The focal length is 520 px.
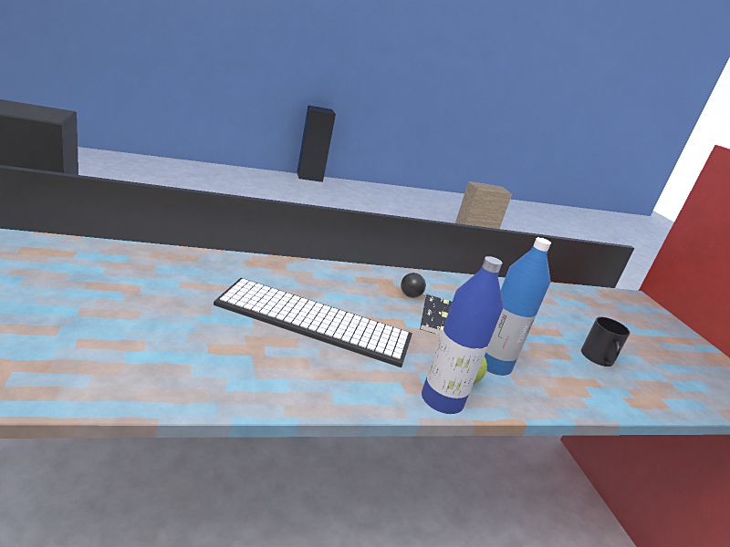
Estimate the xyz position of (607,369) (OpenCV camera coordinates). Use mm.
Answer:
(594, 236, 1266)

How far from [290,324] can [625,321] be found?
103.0cm

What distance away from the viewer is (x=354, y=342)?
1102 mm

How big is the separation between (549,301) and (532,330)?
22.9 cm

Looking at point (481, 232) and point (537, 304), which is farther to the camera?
point (481, 232)

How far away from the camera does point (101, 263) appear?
1190 millimetres

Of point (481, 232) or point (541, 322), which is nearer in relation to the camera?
point (541, 322)

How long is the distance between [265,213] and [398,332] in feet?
1.879

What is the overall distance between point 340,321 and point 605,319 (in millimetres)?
680

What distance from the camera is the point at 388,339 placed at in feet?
3.758

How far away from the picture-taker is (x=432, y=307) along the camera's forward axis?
4.330 ft

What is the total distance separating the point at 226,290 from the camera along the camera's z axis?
3.872 ft

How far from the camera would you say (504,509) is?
1737 mm

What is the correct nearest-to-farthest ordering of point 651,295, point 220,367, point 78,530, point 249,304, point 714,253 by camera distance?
1. point 220,367
2. point 249,304
3. point 78,530
4. point 714,253
5. point 651,295

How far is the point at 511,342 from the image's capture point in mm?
1102

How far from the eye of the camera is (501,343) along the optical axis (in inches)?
43.63

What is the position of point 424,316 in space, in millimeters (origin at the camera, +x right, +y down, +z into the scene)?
(147, 107, 1270)

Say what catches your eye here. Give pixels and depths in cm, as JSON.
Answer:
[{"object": "bottle", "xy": [464, 340], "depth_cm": 91.4}, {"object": "mug", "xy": [604, 341], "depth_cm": 125.3}, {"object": "keyboard", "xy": [317, 321], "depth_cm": 114.6}]
